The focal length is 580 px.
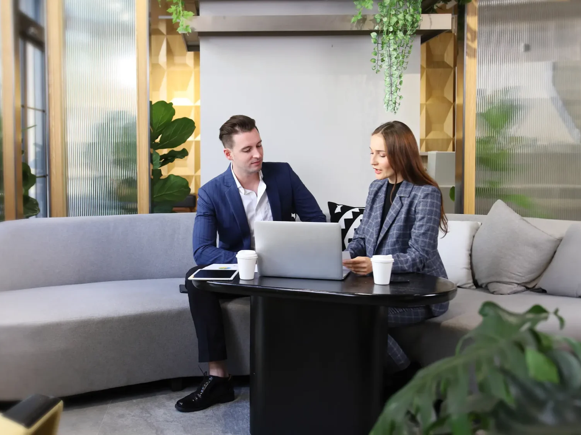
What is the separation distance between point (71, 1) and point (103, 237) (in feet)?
4.41

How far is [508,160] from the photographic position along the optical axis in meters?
3.22

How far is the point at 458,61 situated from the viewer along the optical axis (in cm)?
346

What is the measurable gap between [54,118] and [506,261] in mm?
2526

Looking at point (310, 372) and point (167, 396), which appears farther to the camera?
point (167, 396)

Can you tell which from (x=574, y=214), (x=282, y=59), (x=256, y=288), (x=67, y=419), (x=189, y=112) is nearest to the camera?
(x=256, y=288)

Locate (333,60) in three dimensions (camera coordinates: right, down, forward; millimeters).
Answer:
(258, -947, 3501)

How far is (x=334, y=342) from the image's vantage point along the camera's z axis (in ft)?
6.62

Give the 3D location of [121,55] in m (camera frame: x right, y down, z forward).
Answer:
(-0.96, -0.93, 3.38)

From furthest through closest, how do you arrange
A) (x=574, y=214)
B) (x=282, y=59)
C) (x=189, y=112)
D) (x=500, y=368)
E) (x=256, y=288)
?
(x=189, y=112) > (x=282, y=59) > (x=574, y=214) > (x=256, y=288) > (x=500, y=368)

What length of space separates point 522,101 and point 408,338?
5.12 feet

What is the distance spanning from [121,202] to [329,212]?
1220 millimetres

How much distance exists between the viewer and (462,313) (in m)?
2.41

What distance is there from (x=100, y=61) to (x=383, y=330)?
2.31 meters

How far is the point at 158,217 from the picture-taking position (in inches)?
128

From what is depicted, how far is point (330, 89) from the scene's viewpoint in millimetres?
3512

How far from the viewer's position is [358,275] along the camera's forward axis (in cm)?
211

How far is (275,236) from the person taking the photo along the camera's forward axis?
1962 millimetres

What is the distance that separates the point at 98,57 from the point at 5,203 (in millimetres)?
1052

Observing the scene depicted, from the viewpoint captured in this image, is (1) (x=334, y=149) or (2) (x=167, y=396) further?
(1) (x=334, y=149)

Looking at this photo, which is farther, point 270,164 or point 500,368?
point 270,164

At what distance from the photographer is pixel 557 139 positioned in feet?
9.90

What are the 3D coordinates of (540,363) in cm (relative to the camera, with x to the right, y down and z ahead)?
(21, 12, 49)
